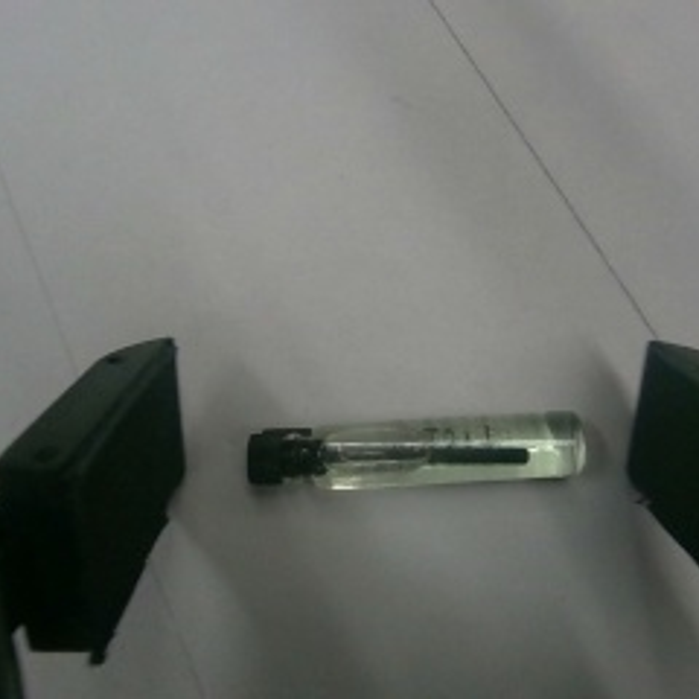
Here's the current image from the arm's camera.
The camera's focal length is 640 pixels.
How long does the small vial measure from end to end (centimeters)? approx. 5.3 centimetres
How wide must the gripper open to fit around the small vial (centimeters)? approx. 1.1 centimetres
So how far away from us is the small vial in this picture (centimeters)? approx. 10.0 centimetres
